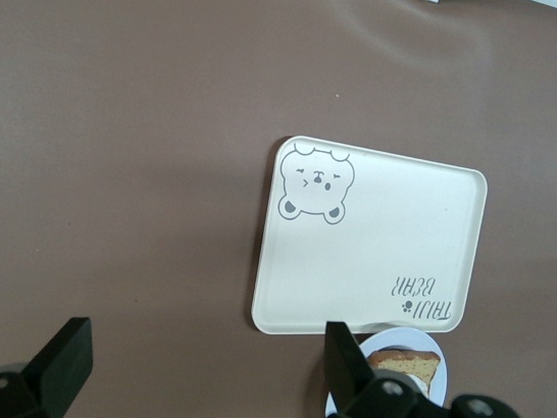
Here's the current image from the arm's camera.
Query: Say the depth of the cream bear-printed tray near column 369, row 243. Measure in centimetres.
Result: 57.6 cm.
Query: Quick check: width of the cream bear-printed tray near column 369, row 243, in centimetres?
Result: 26.6 cm.
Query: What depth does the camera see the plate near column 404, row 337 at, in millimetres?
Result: 579 mm.
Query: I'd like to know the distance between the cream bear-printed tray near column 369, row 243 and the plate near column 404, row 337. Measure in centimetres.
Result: 15.0 cm.
